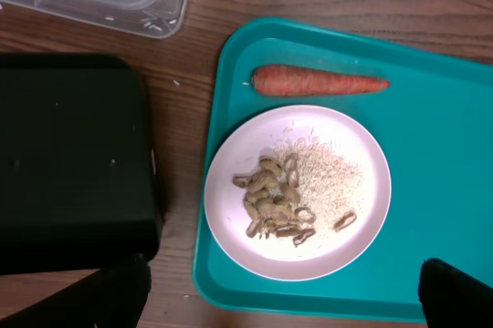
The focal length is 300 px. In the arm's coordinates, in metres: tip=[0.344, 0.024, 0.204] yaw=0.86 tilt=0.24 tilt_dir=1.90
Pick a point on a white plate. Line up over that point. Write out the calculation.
White plate: at (283, 262)
Going straight down, the gripper lands at: (259, 149)
Offset right in the image: about 0.024 m
Offset up in the image: about -0.129 m
Image right, in the arm's axes = (cos(yaw), sin(yaw)) = (cos(0.86), sin(0.86)) = (0.652, 0.758)
Image up, in the arm's axes = (-sin(yaw), cos(yaw)) = (-0.758, 0.652)
Move = offset right * image right + offset up * image up = 0.024 * (0.652, 0.758) + (-0.129) * (-0.758, 0.652) = (0.113, -0.066) m
New position = tip + move = (0.344, 0.024) + (0.113, -0.066) = (0.457, -0.042) m
Distance to move = sqrt(0.113^2 + (-0.066)^2) = 0.131 m
Lined up already (within 0.02 m)? 0.131 >= 0.02, so no
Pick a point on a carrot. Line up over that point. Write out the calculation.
Carrot: at (279, 80)
Going straight down, the gripper lands at: (259, 149)
Offset right in the image: about 0.018 m
Offset up in the image: about 0.064 m
Image right, in the arm's axes = (cos(yaw), sin(yaw)) = (cos(0.86), sin(0.86)) = (0.652, 0.758)
Image up, in the arm's axes = (-sin(yaw), cos(yaw)) = (-0.758, 0.652)
Move = offset right * image right + offset up * image up = 0.018 * (0.652, 0.758) + 0.064 * (-0.758, 0.652) = (-0.037, 0.055) m
New position = tip + move = (0.344, 0.024) + (-0.037, 0.055) = (0.307, 0.079) m
Distance to move = sqrt((-0.037)^2 + 0.055^2) = 0.066 m
Lined up already (within 0.02 m)? 0.066 >= 0.02, so no
